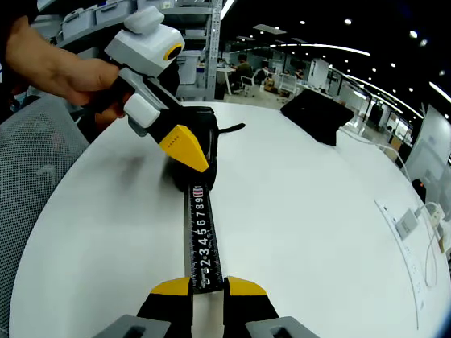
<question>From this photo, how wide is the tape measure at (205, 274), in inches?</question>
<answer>About 0.9 in.</answer>
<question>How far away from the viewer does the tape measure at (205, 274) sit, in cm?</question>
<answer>Roughly 11.3 cm.</answer>
